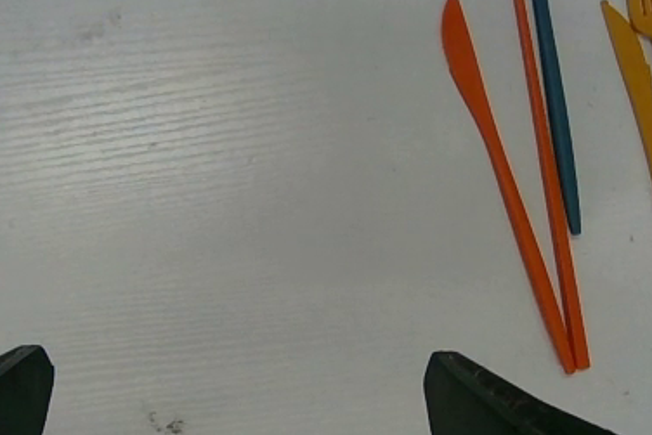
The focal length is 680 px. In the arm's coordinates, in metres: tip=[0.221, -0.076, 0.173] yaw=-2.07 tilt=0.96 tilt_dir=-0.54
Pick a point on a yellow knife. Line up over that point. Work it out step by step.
Yellow knife: pixel (625, 40)
Spot straight below the gripper: (229, 349)
Gap right in the image ≈ 0.186 m
Gap up in the image ≈ 0.147 m
Image right, in the arm's axes = (cos(yaw), sin(yaw)) = (cos(-2.07), sin(-2.07)) = (-0.479, -0.878)
Image up, in the arm's axes = (-sin(yaw), cos(yaw)) = (0.878, -0.479)
Move = gap right × image right + gap up × image up = 0.186 × (-0.479, -0.878) + 0.147 × (0.878, -0.479) = (0.040, -0.234) m
New position = tip + move = (0.221, -0.076) + (0.040, -0.234) = (0.261, -0.310) m
Distance to move = √(0.040² + (-0.234)²) = 0.237 m
Lined up before the move (within 0.02 m)? 0.237 ≥ 0.02, so no
